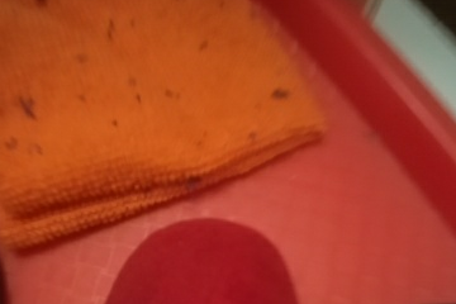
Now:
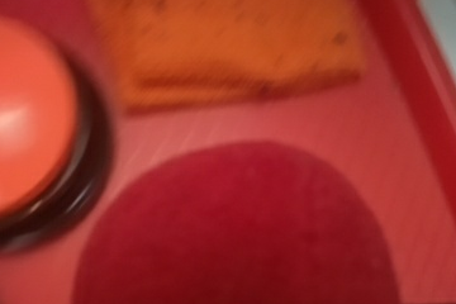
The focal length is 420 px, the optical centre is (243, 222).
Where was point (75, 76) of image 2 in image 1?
out of view
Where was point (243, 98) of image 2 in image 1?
[169, 198]
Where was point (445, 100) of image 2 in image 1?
[443, 139]
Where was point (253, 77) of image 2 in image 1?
[171, 171]
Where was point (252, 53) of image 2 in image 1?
[163, 140]
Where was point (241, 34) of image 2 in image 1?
[143, 119]
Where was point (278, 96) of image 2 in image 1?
[217, 185]
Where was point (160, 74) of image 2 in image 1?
[39, 196]
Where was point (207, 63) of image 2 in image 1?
[101, 168]
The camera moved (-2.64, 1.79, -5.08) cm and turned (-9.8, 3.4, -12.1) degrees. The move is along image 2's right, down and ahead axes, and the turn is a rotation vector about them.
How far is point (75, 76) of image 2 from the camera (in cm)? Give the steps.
Match in image 1: out of view, so can't triangulate
Estimated depth ≈ 14.8 cm
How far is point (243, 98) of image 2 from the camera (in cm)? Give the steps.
Match in image 1: (169, 198)
Lens distortion: small
Corrected for the turn = (169, 198) rotated by (9.8, -3.4, 12.1) degrees = (155, 106)
Parallax in x = 155 - 243 = -88 px
Pixels from centre = 155 - 243 = -88 px
Depth = (focal length · move right - pixels from centre · move ahead) / parallax = (420 · (-2.64) - (-88) · (-5.08)) / (-88) = (-1108.8 - 447.04) / (-88) = -1555.84 / (-88) = 17.7 cm
